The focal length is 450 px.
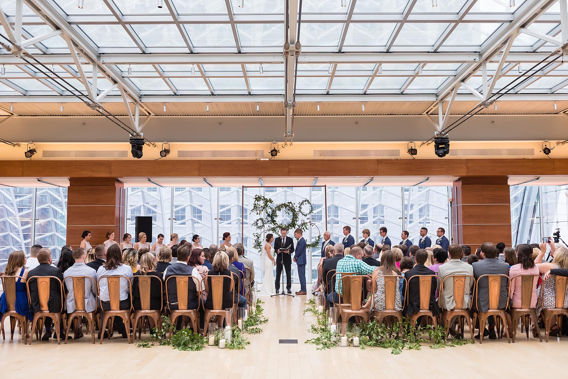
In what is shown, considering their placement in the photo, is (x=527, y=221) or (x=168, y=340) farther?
(x=527, y=221)

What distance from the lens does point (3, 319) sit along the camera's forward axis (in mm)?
5961

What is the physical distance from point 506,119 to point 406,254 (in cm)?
512

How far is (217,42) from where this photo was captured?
25.1 ft

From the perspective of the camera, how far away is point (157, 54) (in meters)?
7.92

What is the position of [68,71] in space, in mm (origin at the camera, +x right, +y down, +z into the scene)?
(-3971, -2171, 8227)

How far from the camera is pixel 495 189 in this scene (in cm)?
1258

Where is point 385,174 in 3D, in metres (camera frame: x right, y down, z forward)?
(2.80, -0.41, 12.38)

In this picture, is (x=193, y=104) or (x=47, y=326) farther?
(x=193, y=104)

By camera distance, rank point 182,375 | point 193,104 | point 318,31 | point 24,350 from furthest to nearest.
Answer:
point 193,104, point 318,31, point 24,350, point 182,375

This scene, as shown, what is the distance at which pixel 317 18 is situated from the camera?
683cm

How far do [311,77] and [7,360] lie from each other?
7.03 m

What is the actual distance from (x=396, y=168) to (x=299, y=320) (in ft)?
20.2

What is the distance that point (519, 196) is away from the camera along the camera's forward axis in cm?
1608

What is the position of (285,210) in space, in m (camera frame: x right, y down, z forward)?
(0.03, 0.59, 12.33)

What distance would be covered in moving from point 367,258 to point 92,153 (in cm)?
863

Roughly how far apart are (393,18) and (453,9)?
2.81ft

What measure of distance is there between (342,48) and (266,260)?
5.86 meters

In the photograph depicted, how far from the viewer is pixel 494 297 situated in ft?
19.0

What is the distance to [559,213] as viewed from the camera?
1516cm

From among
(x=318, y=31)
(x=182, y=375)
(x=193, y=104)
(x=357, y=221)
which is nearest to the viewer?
(x=182, y=375)

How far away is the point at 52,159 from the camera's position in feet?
40.6

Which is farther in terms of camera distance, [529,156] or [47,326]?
[529,156]
